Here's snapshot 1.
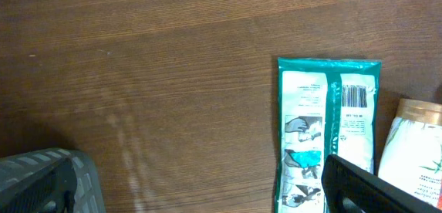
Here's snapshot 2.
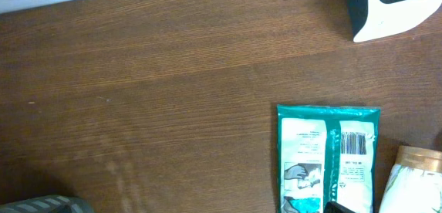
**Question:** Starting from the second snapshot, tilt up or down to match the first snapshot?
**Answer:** down

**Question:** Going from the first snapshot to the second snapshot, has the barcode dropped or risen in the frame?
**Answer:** dropped

